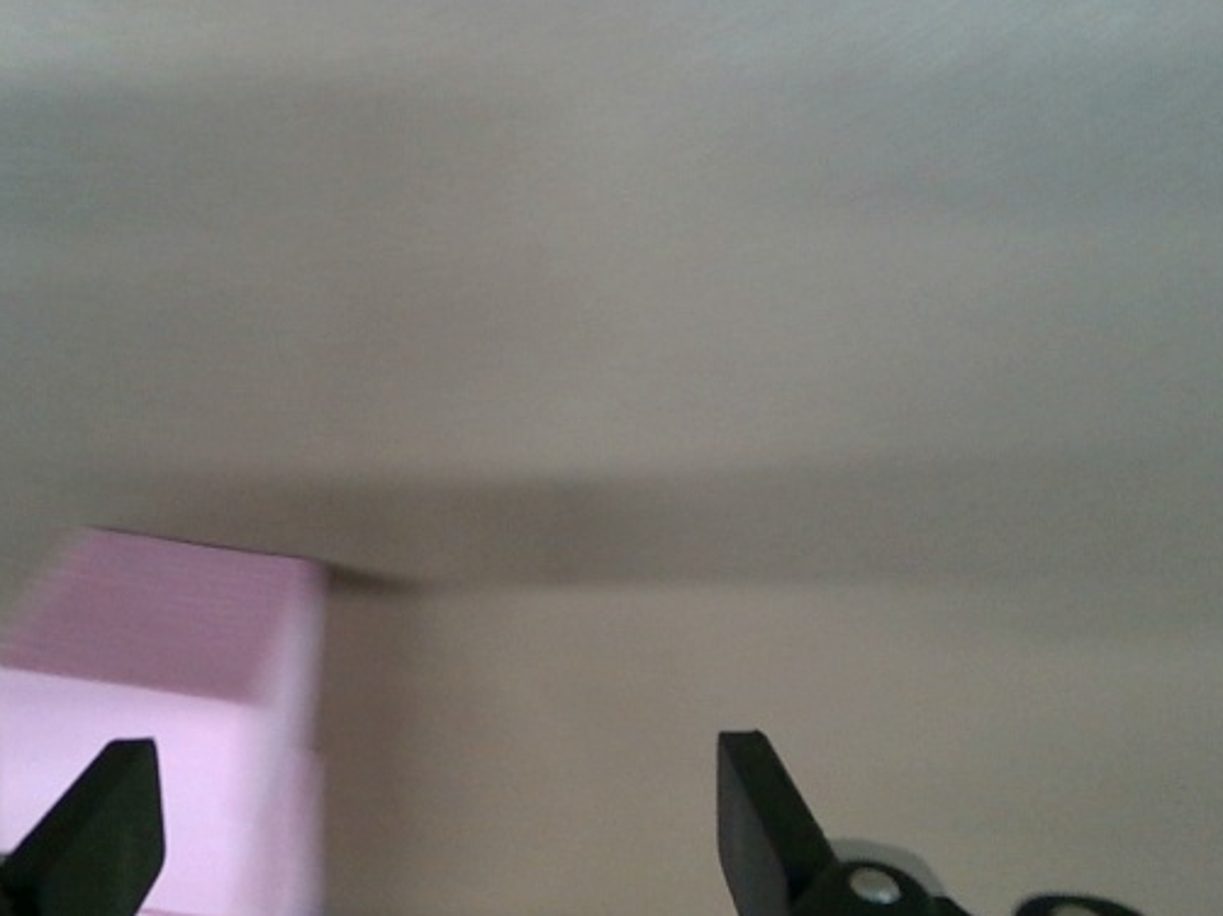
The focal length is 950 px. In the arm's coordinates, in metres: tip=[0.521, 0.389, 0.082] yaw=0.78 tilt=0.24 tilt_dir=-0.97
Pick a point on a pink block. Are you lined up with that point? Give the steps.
Pink block: pixel (183, 644)
Going straight down, the gripper lands at: (473, 522)
Offset right in the image ≈ -0.062 m
Offset up in the image ≈ -0.010 m
Image right, in the arm's axes = (cos(yaw), sin(yaw)) = (cos(0.78), sin(0.78)) = (0.711, 0.703)
Image up, in the arm's axes = (-sin(yaw), cos(yaw)) = (-0.703, 0.711)
Move = offset right * image right + offset up * image up = -0.062 * (0.711, 0.703) + (-0.010) * (-0.703, 0.711) = (-0.037, -0.051) m
New position = tip + move = (0.521, 0.389) + (-0.037, -0.051) = (0.484, 0.338) m
Length of the move = sqrt((-0.037)^2 + (-0.051)^2) = 0.063 m
Lined up (within 0.02 m)? 0.063 >= 0.02, so no
